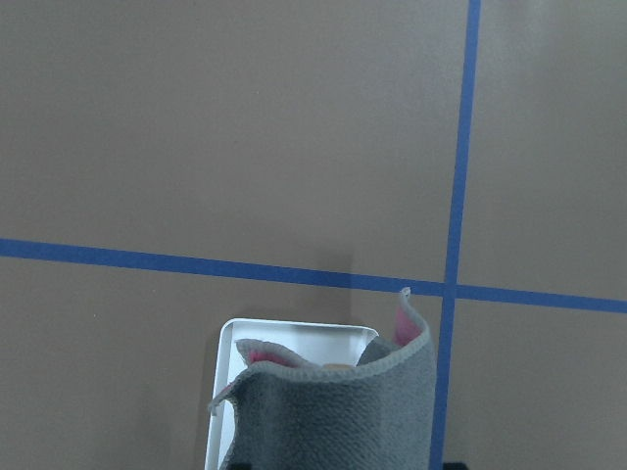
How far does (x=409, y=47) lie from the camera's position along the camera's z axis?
329 mm

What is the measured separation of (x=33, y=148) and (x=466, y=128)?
0.29 metres

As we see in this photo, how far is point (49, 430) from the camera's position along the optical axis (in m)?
0.26

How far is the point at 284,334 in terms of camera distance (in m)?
0.30

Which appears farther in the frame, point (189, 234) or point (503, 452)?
point (503, 452)

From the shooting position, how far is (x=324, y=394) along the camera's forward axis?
0.17 metres

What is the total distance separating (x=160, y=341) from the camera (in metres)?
0.28

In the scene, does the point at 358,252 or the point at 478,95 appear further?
the point at 478,95

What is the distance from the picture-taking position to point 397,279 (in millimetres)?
320

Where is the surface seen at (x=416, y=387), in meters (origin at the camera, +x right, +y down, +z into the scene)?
(0.041, 0.060, 0.181)

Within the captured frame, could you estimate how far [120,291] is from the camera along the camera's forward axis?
0.897 feet

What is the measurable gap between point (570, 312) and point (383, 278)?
6.32 inches

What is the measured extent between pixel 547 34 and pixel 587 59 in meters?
0.04

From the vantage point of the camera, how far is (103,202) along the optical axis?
273 mm

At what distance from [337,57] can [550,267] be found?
0.23m

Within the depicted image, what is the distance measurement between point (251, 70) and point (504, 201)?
0.21m

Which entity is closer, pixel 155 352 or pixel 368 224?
pixel 155 352

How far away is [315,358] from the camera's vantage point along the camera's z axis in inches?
11.87

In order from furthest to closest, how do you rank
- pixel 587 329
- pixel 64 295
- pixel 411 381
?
pixel 587 329
pixel 64 295
pixel 411 381

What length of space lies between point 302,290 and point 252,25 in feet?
0.58

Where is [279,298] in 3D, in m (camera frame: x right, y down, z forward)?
(-0.022, 0.040, 0.298)

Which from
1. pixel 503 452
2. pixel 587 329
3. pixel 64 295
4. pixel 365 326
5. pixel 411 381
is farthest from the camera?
pixel 587 329

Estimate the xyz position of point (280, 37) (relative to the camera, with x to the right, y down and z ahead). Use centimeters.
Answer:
(-2.2, -13.4, 30.4)
